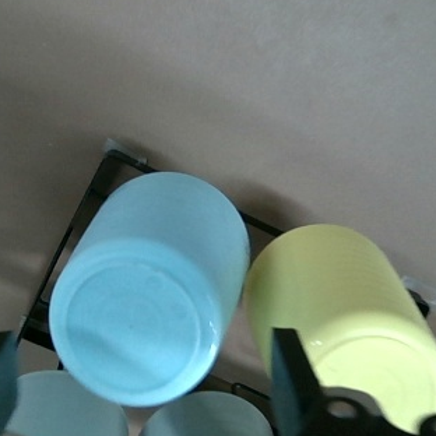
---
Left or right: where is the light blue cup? left
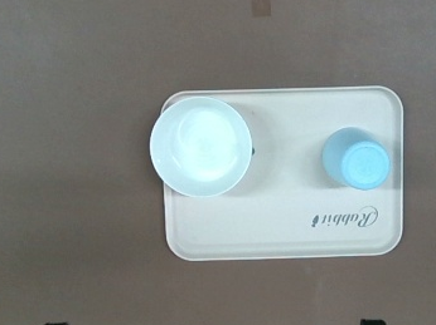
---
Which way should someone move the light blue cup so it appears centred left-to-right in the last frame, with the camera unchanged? left
